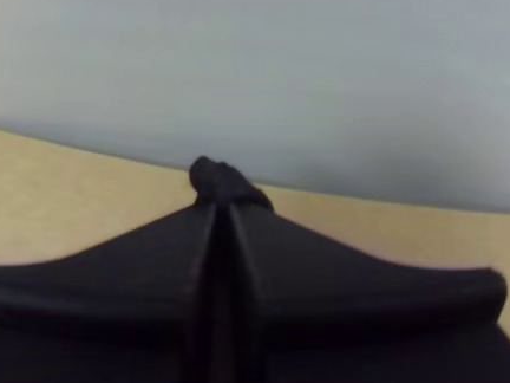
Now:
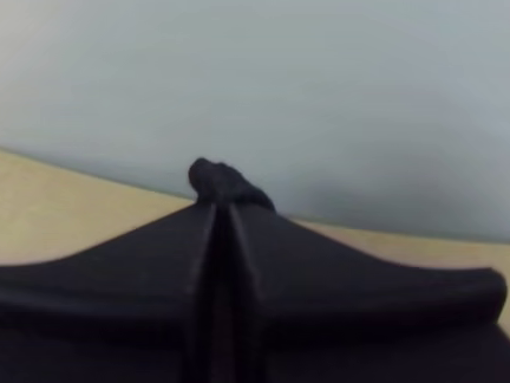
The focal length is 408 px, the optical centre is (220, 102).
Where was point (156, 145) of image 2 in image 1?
[114, 105]
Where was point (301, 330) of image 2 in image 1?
on the gripper
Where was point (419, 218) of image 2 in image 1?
[413, 184]
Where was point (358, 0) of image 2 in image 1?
out of view
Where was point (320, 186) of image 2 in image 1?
[301, 148]
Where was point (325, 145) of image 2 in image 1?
[304, 100]
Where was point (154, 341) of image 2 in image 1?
on the gripper
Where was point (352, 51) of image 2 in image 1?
out of view
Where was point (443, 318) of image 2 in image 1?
on the gripper
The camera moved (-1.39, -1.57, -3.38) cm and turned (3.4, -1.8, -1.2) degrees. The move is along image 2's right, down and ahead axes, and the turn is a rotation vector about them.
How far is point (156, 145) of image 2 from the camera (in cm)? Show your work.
In image 1: (114, 105)
Lens distortion: small
With the camera's turn undone = (114, 105) rotated by (-3.4, 1.8, 1.2) degrees = (127, 127)
Parallax in x = 127 - 156 = -29 px
Pixels from centre = 127 - 220 = -93 px
Depth = (focal length * move right - pixels from centre * move ahead) / parallax = (408 * (-1.39) - (-93) * (-3.38)) / (-29) = (-567.12 - 314.34) / (-29) = -881.46 / (-29) = 30.4 cm
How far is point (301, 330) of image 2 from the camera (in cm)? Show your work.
In image 1: it moves with the camera, so can't triangulate
Depth by eye ~ 3.8 cm
